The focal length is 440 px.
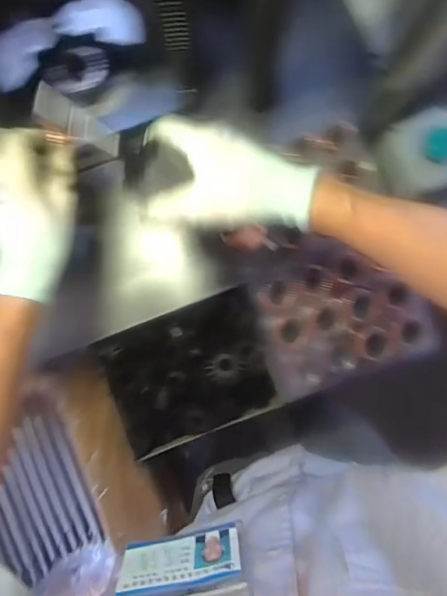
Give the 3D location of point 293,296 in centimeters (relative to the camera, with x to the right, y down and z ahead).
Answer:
(8.2, -0.2, 52.0)

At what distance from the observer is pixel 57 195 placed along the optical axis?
40.5cm

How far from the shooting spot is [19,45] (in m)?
0.470

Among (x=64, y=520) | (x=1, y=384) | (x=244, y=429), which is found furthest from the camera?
(x=244, y=429)

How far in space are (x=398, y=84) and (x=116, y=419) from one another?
0.526 metres

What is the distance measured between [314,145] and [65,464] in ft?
1.878

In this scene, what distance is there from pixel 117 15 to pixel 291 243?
1.027 feet

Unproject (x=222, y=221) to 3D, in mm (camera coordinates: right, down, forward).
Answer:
(-1, -61, 348)

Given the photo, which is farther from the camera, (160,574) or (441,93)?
(441,93)

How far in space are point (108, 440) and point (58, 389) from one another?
94 mm

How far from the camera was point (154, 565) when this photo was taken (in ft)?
1.095

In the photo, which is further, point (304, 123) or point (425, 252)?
point (304, 123)

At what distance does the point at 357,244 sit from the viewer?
0.346 meters

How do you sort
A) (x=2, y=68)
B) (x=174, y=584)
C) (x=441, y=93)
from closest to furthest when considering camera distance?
(x=174, y=584), (x=2, y=68), (x=441, y=93)

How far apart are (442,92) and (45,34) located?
1.590 ft

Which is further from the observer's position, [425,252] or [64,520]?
[64,520]

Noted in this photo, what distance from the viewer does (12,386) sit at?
0.390m

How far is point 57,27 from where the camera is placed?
481 mm

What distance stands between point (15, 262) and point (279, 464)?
398mm

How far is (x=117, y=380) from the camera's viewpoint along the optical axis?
58.8cm

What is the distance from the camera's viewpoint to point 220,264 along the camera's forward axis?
563mm

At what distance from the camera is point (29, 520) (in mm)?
657

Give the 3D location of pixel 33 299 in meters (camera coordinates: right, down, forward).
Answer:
(-0.171, 0.001, 0.401)
